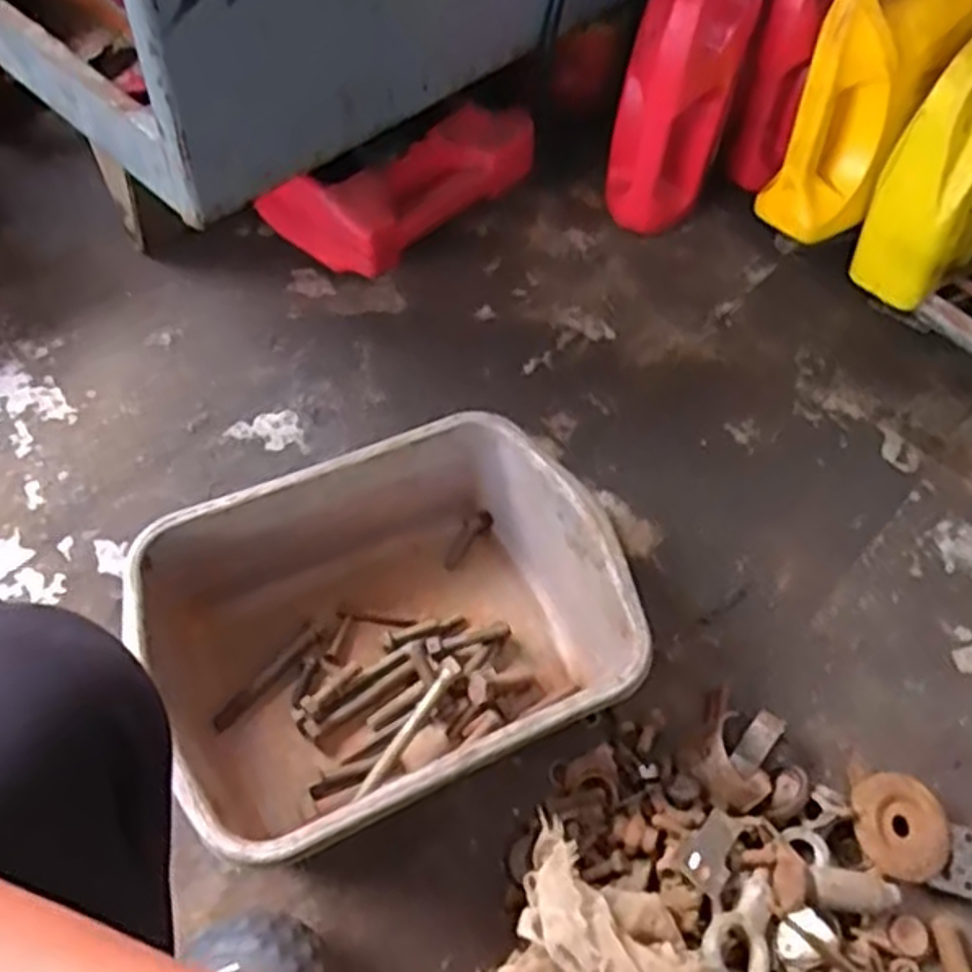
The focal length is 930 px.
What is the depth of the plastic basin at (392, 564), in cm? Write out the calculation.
Opposite edges: (166, 711), (624, 550)
Real size ≈ 37.6 cm
Size in the image = √((624 - 166)² + (711 - 550)²) = 485 px
Distance = focal length · real size / size in the image = 930 · 37.6 / 485 = 72.1 cm
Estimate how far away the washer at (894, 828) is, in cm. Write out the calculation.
Opposite edges: (901, 773), (902, 882)
Real size ≈ 7.9 cm
Size in the image = √((902 - 901)² + (882 - 773)²) = 109 px
Distance = focal length · real size / size in the image = 930 · 7.9 / 109 = 67.4 cm
